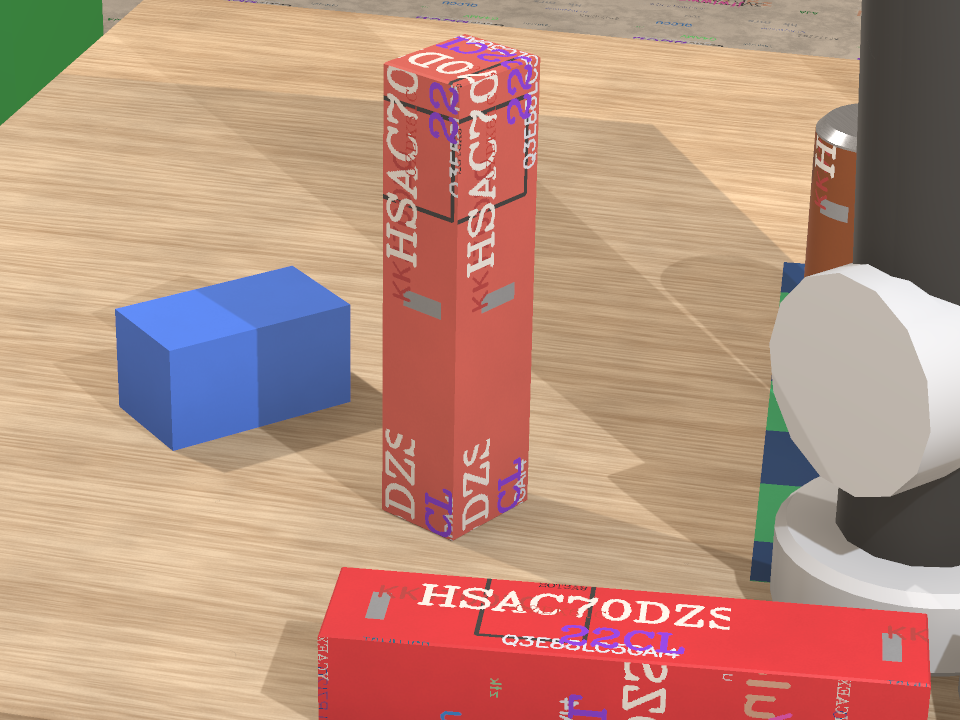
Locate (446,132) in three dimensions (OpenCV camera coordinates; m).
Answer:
(-0.012, -0.084, 0.995)

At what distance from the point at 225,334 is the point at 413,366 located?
0.373 feet

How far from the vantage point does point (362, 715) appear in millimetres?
944

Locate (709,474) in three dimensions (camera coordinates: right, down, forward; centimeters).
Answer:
(9.6, 4.8, 112.2)

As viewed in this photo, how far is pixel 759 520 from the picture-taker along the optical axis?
3.564 feet

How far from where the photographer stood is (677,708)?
0.926 m

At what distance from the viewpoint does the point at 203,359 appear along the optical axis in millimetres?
1123

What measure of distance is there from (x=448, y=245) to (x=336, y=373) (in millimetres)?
168

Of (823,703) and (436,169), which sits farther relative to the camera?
(436,169)

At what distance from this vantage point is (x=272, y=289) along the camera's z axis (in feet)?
3.836

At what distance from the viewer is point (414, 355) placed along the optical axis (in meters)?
1.046

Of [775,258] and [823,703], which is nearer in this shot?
[823,703]

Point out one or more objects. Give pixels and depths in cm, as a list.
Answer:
- box (458, 281): 101.8 cm

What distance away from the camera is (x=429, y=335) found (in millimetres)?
1036

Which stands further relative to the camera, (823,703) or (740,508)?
(740,508)

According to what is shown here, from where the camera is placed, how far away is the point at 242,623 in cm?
100.8

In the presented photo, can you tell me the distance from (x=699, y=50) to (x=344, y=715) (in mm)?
754

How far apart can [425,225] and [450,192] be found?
0.83 inches
